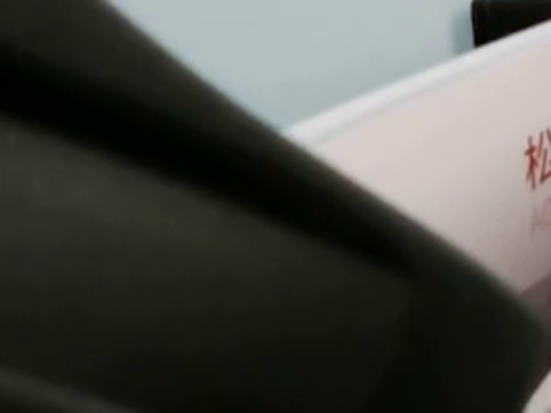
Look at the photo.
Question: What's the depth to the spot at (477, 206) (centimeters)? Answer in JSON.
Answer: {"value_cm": 23.2}

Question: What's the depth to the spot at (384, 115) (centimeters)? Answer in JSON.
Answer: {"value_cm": 21.1}

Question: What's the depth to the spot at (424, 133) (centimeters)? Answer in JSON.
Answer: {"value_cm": 21.9}

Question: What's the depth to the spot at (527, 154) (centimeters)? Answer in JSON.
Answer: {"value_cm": 24.2}

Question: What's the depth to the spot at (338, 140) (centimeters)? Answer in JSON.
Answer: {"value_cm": 20.3}

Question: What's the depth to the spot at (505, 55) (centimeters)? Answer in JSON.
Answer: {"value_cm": 23.4}

